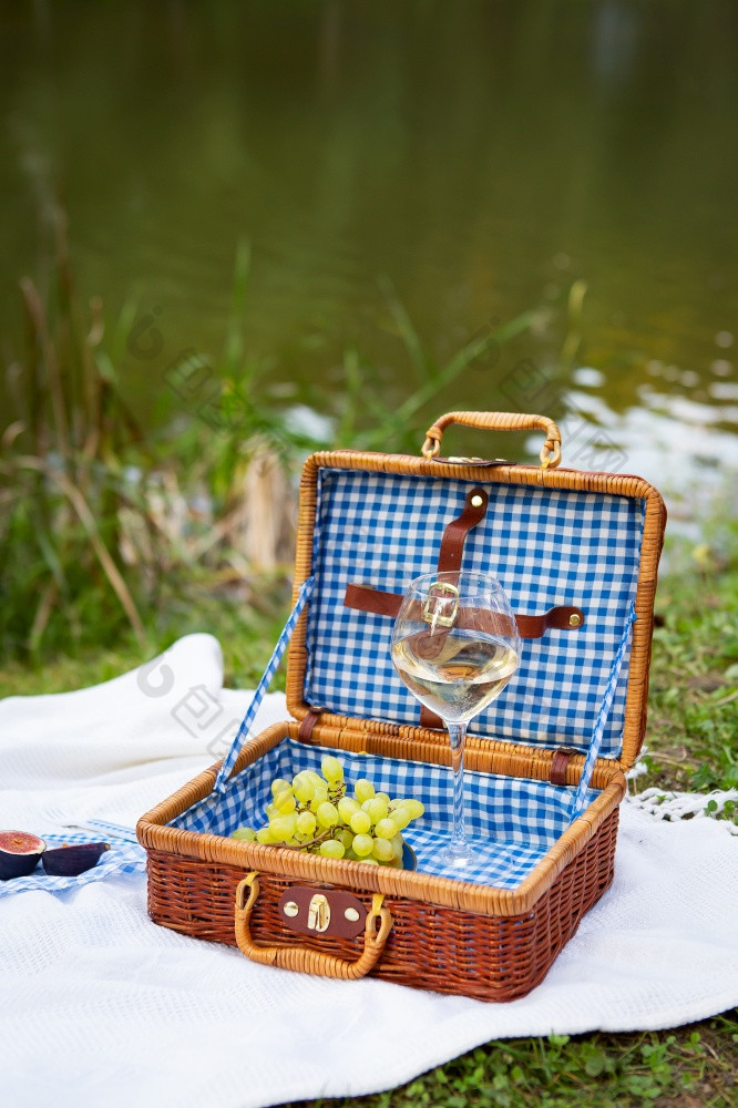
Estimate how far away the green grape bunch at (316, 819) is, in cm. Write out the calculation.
Edge pixels: (232, 831), (415, 865)
True size ≈ 14.0 cm
Apparent size = √((415 − 232)² + (865 − 831)²) = 186 px
Focal length ≈ 2530 px
Distance = focal length × true size / apparent size = 2530 × 14.0 / 186 = 190.4 cm
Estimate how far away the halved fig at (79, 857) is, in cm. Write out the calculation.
Edge pixels: (41, 855), (108, 849)
True size ≈ 5.3 cm
Apparent size = √((108 − 41)² + (855 − 849)²) = 67 px
Distance = focal length × true size / apparent size = 2530 × 5.3 / 67 = 200.1 cm
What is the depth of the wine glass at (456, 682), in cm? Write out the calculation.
Edge pixels: (405, 593), (473, 858)
True size ≈ 20.9 cm
Apparent size = √((473 − 405)² + (858 − 593)²) = 274 px
Distance = focal length × true size / apparent size = 2530 × 20.9 / 274 = 193.0 cm
